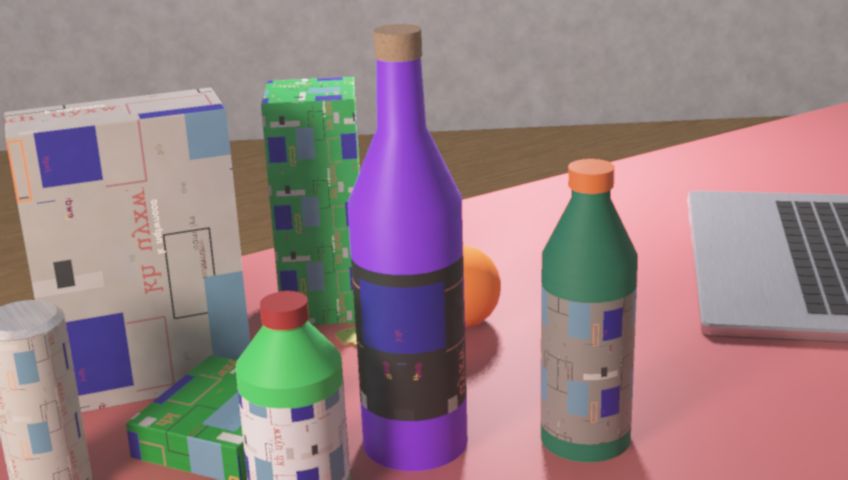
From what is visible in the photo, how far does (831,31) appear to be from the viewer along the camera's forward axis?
4.057 m

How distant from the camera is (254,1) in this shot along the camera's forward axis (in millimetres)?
3940

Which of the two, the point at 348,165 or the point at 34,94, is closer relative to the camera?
the point at 348,165

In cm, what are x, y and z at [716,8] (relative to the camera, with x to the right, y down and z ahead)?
(100.4, -79.5, 401.0)

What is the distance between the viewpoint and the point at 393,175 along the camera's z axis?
739 millimetres

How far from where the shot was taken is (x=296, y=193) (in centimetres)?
97.3

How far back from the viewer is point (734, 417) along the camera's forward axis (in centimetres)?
86.0

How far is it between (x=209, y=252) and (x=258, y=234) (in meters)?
2.445

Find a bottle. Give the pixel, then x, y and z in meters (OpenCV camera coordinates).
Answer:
[292, 397], at (-0.082, 0.098, 0.727)

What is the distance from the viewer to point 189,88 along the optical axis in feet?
13.278

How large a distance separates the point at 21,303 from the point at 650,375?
0.474 metres

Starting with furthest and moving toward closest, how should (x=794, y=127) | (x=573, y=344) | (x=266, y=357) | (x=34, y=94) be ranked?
(x=34, y=94) → (x=794, y=127) → (x=573, y=344) → (x=266, y=357)

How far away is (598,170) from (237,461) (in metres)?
0.312

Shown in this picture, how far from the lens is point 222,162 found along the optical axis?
0.863 metres

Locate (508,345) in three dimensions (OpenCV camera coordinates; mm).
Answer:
(71, 88, 975)

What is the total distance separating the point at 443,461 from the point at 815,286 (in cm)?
41.1

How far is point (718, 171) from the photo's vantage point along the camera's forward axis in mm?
1347

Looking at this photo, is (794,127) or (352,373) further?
(794,127)
